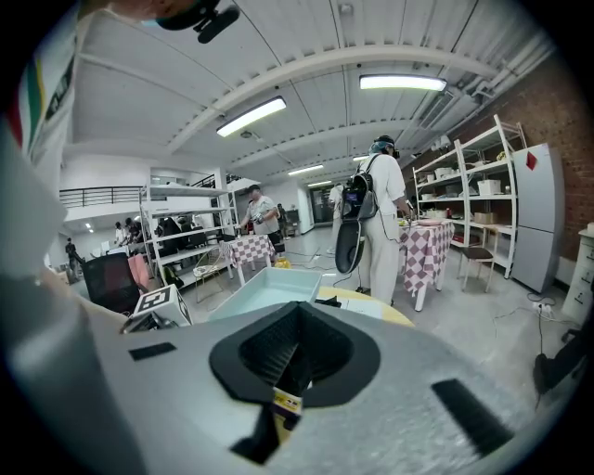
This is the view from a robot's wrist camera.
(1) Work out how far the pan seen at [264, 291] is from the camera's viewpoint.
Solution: 0.33m.
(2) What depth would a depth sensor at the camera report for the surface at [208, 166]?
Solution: 3.17m.
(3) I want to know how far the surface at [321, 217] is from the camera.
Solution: 5.96m.
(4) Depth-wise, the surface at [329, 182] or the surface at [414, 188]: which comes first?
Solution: The surface at [414, 188].
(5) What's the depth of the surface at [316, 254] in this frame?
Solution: 3.28m.
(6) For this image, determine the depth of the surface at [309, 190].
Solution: 5.87m.
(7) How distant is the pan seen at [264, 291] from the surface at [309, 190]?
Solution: 5.93m.
